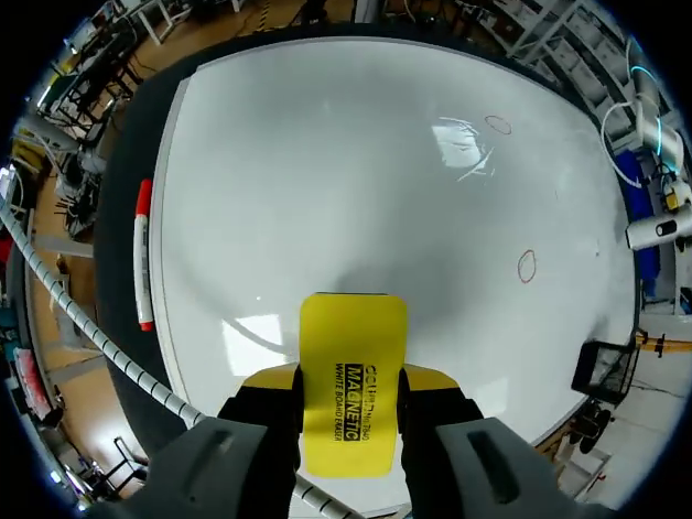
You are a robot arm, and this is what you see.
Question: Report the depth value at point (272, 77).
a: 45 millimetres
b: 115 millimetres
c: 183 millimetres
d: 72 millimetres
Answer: c

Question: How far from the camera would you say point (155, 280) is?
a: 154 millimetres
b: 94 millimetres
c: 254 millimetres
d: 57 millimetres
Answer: a

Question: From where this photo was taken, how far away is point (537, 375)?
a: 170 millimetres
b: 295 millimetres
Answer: a

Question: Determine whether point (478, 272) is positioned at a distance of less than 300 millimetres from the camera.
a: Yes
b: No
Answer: a

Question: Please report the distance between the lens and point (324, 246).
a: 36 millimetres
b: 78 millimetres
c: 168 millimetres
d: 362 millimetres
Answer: c

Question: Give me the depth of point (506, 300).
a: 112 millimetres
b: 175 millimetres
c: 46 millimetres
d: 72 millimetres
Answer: b

